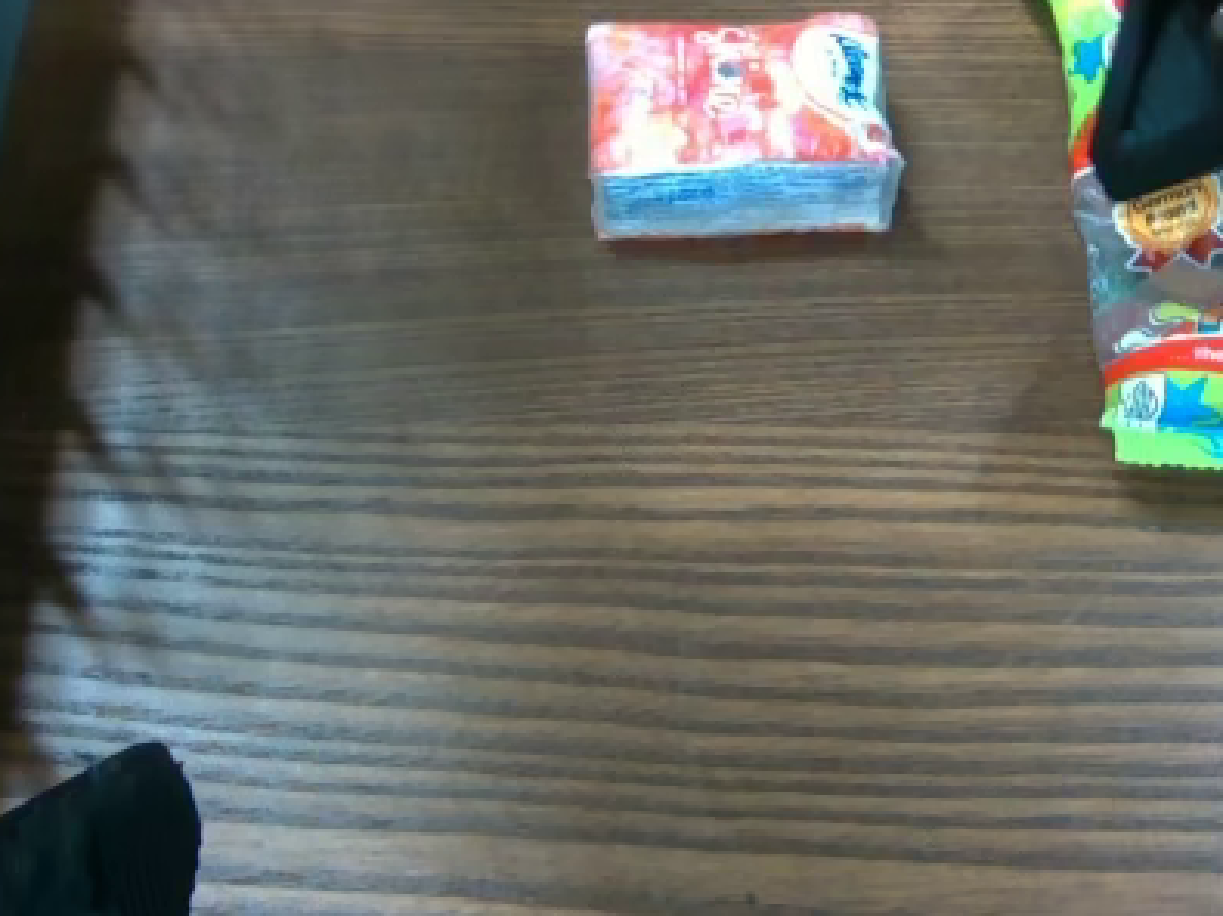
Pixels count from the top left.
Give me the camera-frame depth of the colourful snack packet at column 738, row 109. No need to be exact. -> That's 9 inches.
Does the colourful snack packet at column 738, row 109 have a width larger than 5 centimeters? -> yes
